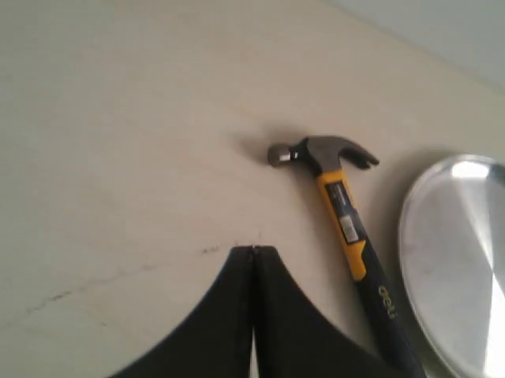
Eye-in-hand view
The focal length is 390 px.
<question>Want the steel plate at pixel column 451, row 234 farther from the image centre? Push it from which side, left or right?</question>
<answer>left</answer>
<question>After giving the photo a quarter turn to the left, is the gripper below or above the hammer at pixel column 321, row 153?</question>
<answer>below</answer>
